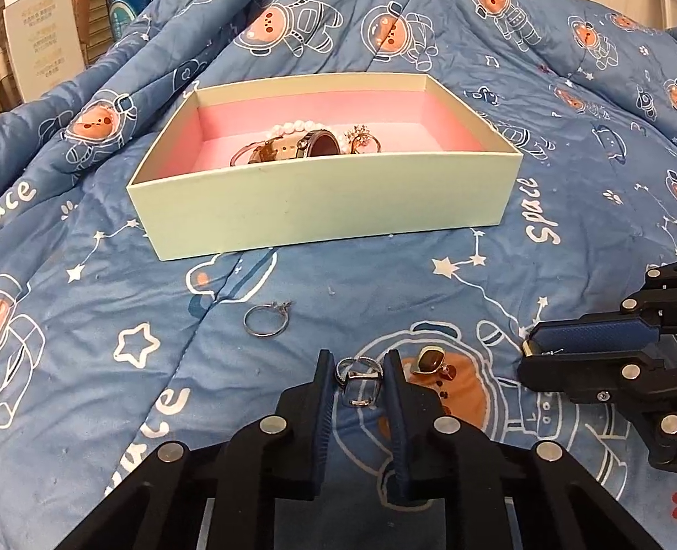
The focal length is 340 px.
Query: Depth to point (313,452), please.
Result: 74 mm
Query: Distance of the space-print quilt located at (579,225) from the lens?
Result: 185 mm
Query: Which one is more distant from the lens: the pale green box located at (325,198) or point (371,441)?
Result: the pale green box located at (325,198)
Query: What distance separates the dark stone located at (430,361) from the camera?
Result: 126 mm
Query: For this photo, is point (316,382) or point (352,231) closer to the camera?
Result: point (316,382)
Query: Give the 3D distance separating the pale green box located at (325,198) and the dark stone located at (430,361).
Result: 86 mm
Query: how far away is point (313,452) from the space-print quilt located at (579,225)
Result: 215 mm
